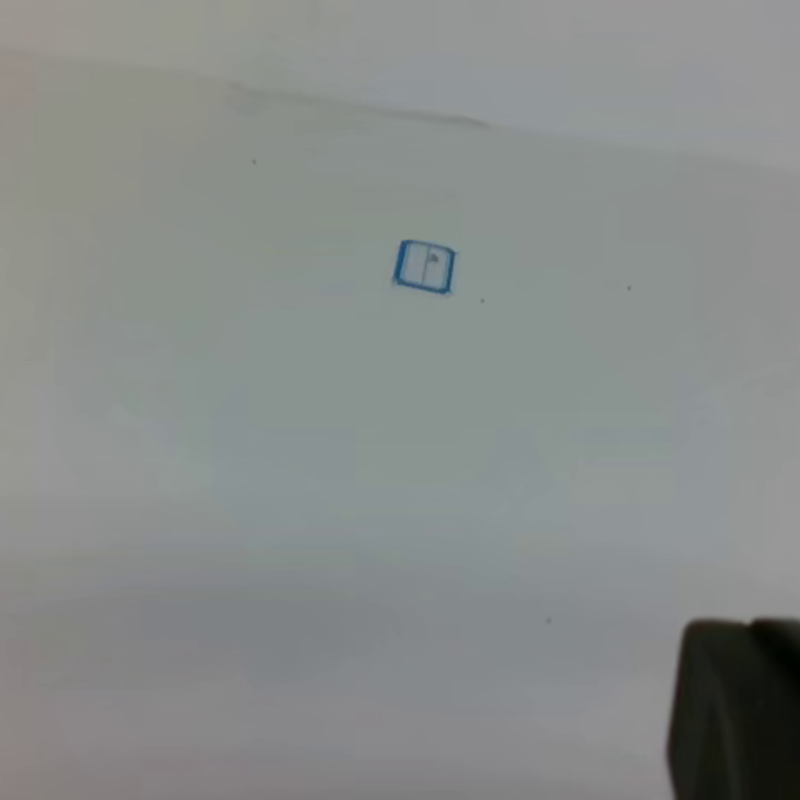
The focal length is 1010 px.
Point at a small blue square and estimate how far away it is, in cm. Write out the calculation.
Position in the image: (427, 265)
Edge pixels: (399, 260), (452, 272)
Apparent size = sqrt((452 - 399)**2 + (272 - 260)**2) = 54 px
Physical size ~ 2.5 cm
Distance = focal length * physical size / apparent size = 1010 * 2.5 / 54 = 46.8 cm
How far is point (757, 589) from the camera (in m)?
0.36
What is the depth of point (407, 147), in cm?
54.5
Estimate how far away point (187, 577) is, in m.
0.32
